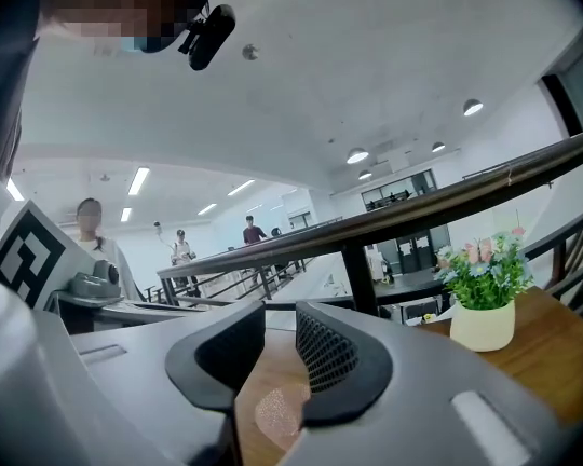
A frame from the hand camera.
Is the spot at [235, 108] more distant from the camera than 500 centimeters? Yes or no?
=> No.
What is the distance between the camera and the spot at [433, 206]?
=> 29 centimeters.
How much more remote from the camera is the spot at [231, 91] than the spot at [152, 135]?
=> 66 centimeters.
How far are the spot at [433, 206] and the spot at [231, 91] from each other?
=> 290 centimeters.
Is distance camera to the spot at [259, 117] smaller than 470 centimeters? Yes or no?
=> Yes.
Where along the depth axis is the spot at [299, 100], counting from the camera?
=> 240 centimeters.
